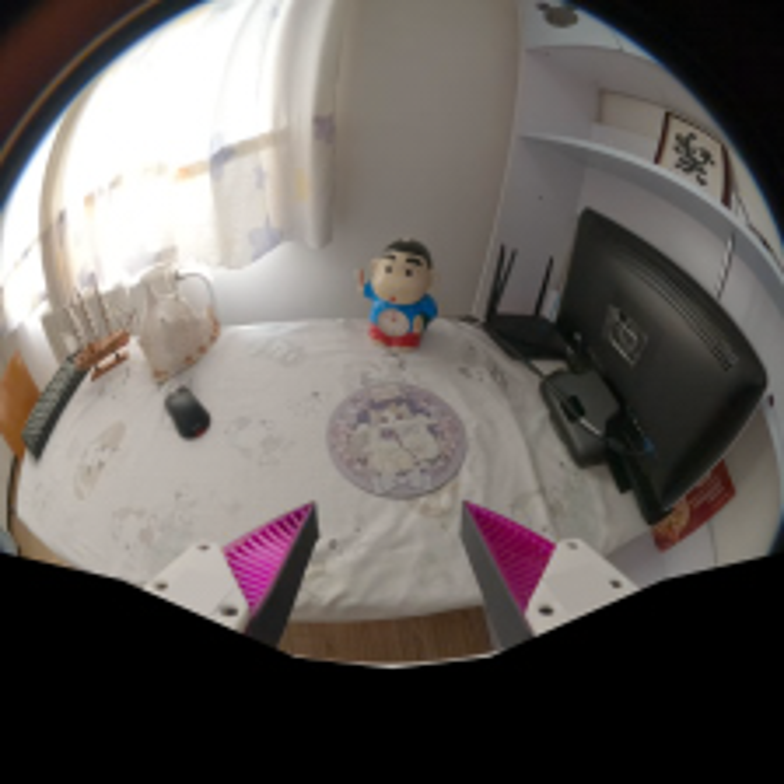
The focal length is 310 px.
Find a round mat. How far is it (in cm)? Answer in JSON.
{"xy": [397, 439], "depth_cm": 48.6}
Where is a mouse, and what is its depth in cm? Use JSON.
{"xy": [187, 414], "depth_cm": 43.9}
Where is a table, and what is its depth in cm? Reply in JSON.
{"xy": [211, 509], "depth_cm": 35.7}
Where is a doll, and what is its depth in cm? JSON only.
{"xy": [404, 295], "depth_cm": 53.2}
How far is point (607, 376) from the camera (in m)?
0.468
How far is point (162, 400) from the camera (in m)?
0.471
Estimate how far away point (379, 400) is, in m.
0.540
